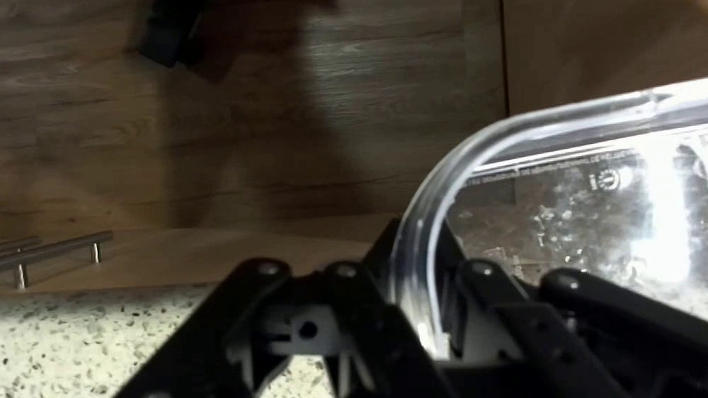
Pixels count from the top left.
[request] How far do you reckon point (370, 51) is from point (212, 384)?
Options: 28 in | 19 in | 41 in
[reply] 41 in
[request] Please tell me the depth of point (99, 360) as seen from the camera.
Options: 9 in | 5 in | 3 in
[reply] 9 in
[request] What distance is point (37, 142) from the camera at?
Options: 89 in | 42 in | 20 in
[reply] 42 in
[request] Give me the range from the camera to point (370, 51).
Options: 42 in | 20 in | 89 in
[reply] 42 in
[request] What's the depth to point (27, 336)?
Options: 9 in | 4 in | 40 in | 19 in
[reply] 9 in
